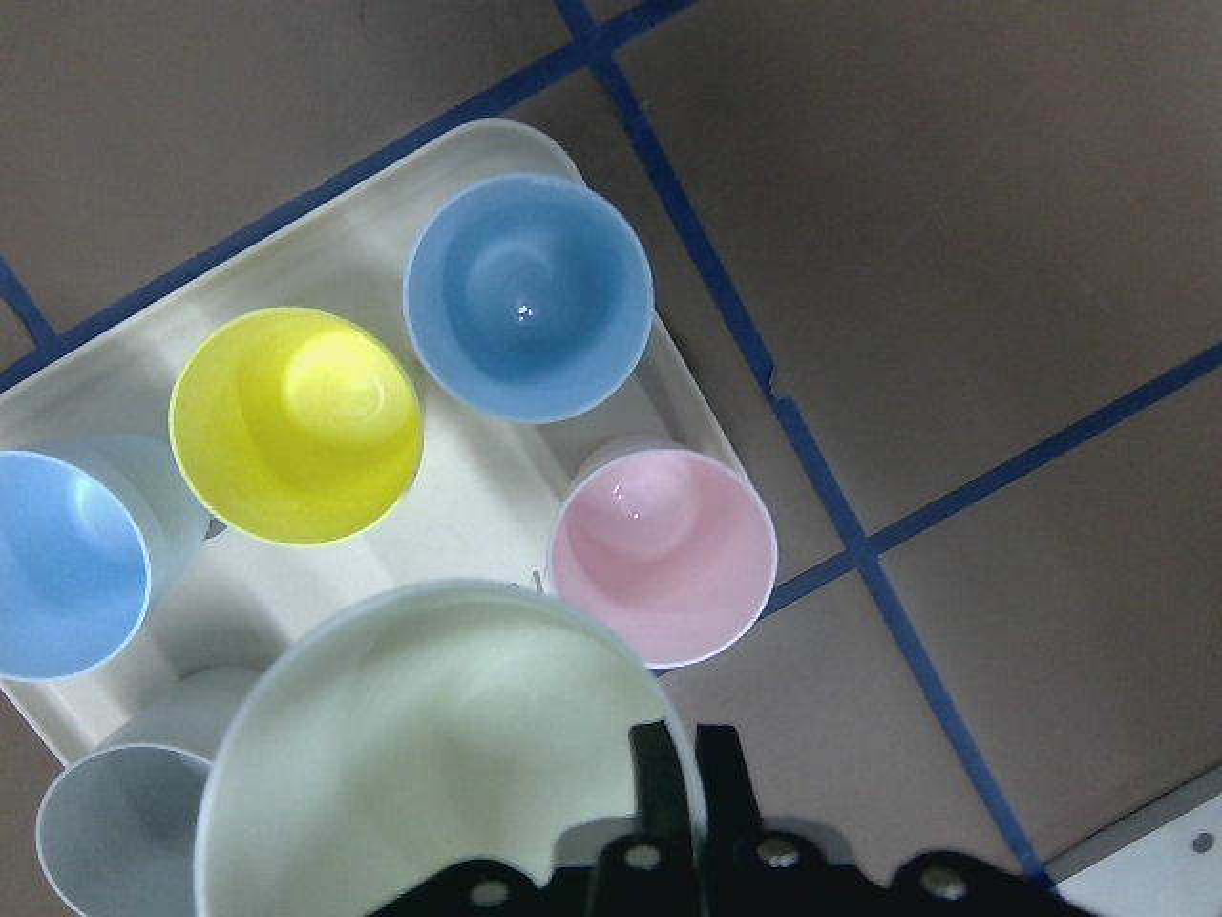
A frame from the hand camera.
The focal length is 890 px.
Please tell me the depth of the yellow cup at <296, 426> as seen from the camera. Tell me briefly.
Depth: 0.349 m.
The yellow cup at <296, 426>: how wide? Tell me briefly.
0.076 m or so.
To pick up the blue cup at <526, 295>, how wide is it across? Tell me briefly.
Somewhere near 0.076 m.
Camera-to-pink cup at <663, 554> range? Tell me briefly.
About 0.363 m from the camera.
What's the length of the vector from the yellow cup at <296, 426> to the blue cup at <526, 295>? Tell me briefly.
Best guess: 0.104 m.
